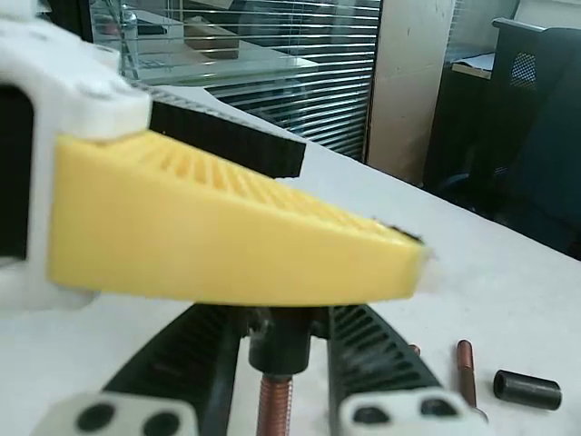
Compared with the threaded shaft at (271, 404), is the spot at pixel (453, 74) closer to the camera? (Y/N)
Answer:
N.
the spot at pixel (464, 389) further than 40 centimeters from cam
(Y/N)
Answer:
N.
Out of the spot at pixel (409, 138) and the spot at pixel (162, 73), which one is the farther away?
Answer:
spot at pixel (409, 138)
